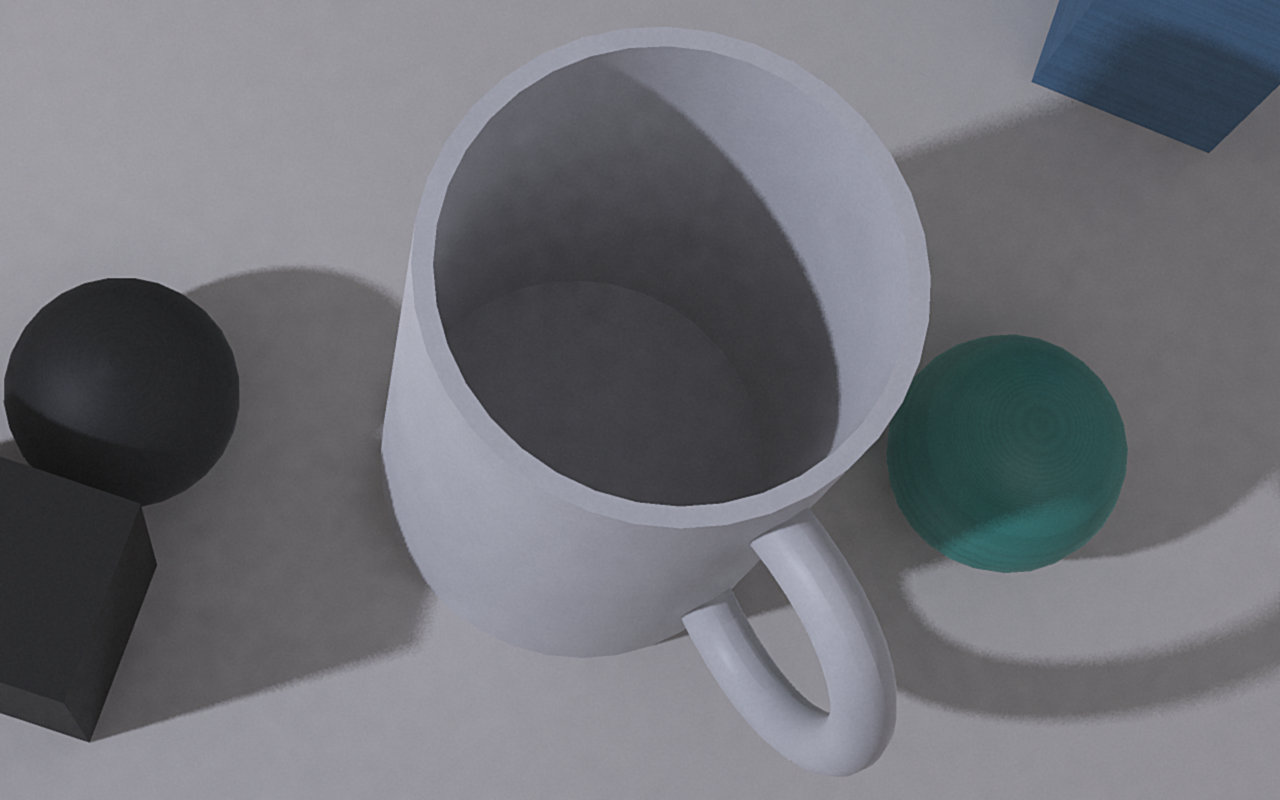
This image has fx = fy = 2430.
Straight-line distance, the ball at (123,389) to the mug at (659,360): 10 cm.
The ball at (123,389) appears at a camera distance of 40 cm.
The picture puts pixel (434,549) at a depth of 41 cm.
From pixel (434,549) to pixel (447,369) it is 8 cm.
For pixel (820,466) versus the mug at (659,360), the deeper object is the mug at (659,360).
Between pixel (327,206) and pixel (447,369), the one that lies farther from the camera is pixel (327,206).
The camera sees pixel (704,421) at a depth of 45 cm.
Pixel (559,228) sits 42 cm from the camera.
